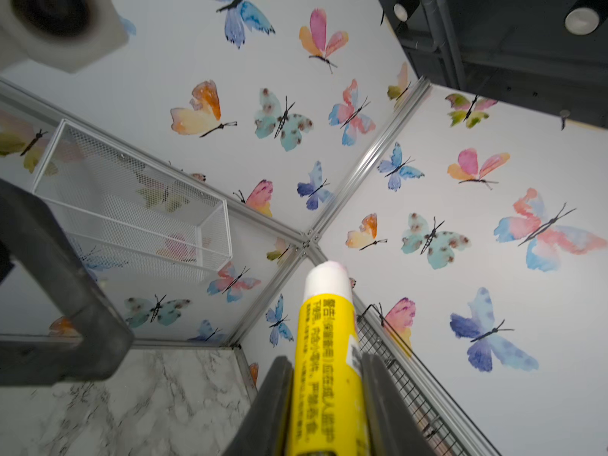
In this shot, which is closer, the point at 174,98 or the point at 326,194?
the point at 174,98

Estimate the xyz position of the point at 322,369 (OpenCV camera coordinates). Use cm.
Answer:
(0.6, 3.9, 7.5)

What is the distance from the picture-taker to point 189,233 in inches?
23.30

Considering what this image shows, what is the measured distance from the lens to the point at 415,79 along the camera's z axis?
69.9cm

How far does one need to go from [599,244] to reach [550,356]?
0.193 m

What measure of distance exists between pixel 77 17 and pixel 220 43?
0.480 m

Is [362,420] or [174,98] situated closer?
[362,420]

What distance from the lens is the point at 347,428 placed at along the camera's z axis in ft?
0.211

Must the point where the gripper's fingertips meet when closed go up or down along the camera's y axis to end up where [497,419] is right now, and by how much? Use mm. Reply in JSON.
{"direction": "down", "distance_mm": 254}

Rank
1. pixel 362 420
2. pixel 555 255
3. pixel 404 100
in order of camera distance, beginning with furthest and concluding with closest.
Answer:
1. pixel 404 100
2. pixel 555 255
3. pixel 362 420

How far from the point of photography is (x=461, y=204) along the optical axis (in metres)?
0.557

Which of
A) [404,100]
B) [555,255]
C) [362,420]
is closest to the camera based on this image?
[362,420]

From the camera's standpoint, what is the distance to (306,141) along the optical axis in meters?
0.654

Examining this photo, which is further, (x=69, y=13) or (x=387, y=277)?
(x=387, y=277)

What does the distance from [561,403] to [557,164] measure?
0.393m

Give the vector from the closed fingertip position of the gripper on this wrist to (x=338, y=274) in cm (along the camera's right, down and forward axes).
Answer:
(0.7, -3.3, 0.8)

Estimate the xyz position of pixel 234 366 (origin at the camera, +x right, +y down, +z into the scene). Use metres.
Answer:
(-0.203, 0.382, 0.773)

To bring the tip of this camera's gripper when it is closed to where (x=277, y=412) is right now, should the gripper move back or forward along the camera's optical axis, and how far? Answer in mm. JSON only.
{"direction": "back", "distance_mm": 29}

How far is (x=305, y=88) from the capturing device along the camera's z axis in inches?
23.08

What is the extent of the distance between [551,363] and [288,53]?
0.714 meters

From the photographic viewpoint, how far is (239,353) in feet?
2.715

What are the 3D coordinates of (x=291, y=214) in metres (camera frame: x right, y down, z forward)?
(-0.033, -0.038, 0.748)

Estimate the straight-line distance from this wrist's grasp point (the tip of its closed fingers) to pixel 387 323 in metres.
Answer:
0.550

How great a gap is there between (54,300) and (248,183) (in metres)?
0.566

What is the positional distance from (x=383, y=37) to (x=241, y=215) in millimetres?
535

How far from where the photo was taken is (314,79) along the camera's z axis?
58.4 cm

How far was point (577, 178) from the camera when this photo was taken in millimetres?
436
